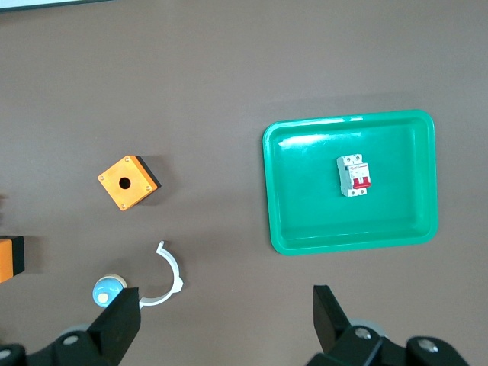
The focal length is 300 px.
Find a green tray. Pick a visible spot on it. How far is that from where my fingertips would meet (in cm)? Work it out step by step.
Where the fingertips would meet: pixel (226, 291), depth ≈ 16.4 cm
Green tray: pixel (314, 220), depth ≈ 60.7 cm
Forward = object depth - fingertip depth = 60.7 - 16.4 = 44.3 cm
Right of the fingertips ≈ 15.2 cm
Down from the fingertips ≈ 1.5 cm
Total distance = √(forward² + right² + down²) = √(44.3² + 15.2² + 1.5²) = 46.9 cm
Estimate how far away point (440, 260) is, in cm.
61.3
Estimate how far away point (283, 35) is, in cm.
57.7
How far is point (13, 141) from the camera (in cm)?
59.3
